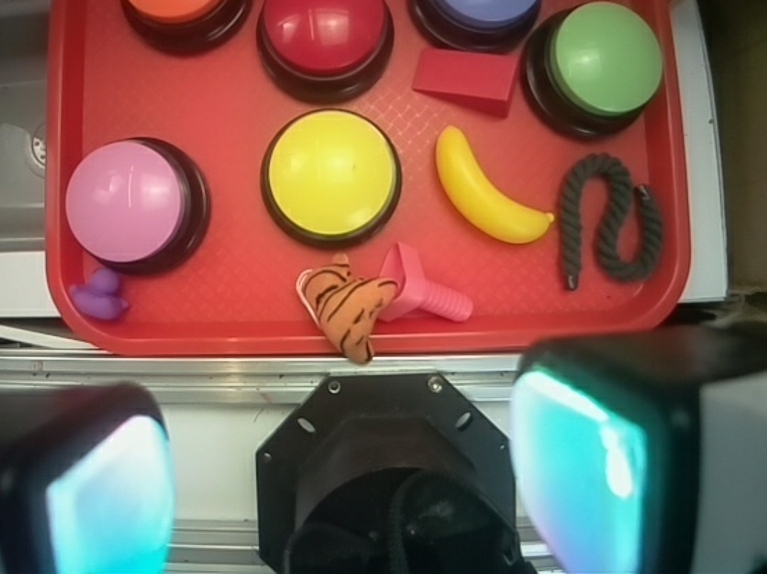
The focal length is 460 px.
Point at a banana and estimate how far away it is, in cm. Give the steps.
Position in the image: (486, 187)
Edge pixels: (435, 149), (534, 240)
Span in pixels = √((534 − 435)² + (240 − 149)²) = 134 px
True span ≈ 8.1 cm
Distance = focal length × true span ÷ span in pixels = 460 × 8.1 ÷ 134 = 27.8 cm
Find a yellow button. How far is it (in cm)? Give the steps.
Position in the image: (334, 174)
Edge pixels: (263, 178), (400, 178)
Span in pixels = 400 − 263 = 137 px
True span ≈ 7.9 cm
Distance = focal length × true span ÷ span in pixels = 460 × 7.9 ÷ 137 = 26.5 cm
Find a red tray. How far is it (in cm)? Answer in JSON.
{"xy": [65, 187], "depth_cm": 27.8}
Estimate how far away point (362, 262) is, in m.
0.288
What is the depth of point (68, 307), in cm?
27.3
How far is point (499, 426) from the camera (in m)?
0.282
